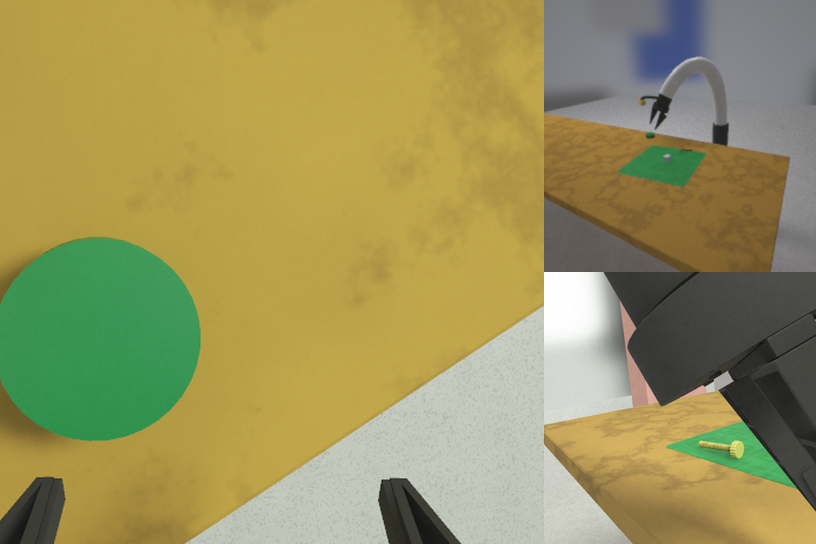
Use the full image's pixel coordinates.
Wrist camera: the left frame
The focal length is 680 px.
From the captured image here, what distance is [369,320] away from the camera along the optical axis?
0.188m

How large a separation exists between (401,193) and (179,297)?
0.231ft

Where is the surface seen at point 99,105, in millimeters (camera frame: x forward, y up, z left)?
(165, 41, 42)

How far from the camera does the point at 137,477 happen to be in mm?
174

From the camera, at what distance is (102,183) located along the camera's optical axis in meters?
0.166

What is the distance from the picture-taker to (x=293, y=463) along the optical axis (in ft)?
0.607

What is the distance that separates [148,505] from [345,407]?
0.058m

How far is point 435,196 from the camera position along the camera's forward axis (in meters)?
0.190

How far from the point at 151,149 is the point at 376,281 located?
70mm

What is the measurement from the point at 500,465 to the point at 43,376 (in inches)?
35.85

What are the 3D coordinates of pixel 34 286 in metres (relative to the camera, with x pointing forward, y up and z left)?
(0.146, -0.003, 0.052)

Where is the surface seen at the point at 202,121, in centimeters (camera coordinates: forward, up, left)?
(17.1, 3.8, 1.8)

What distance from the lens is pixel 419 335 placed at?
192mm

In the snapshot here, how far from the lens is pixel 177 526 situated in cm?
17.8

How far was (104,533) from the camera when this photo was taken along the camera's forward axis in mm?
173

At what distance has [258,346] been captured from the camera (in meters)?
0.180
